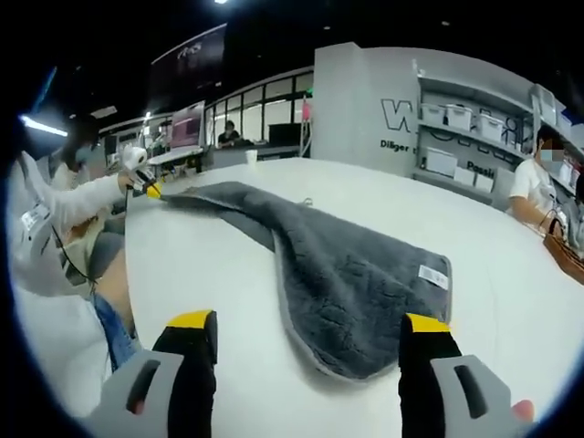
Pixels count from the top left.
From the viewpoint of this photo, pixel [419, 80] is one hundred thirty-nine centimetres away.
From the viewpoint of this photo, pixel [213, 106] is five hundred fifty-seven centimetres away.
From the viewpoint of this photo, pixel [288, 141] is three hundred fifty-nine centimetres away.
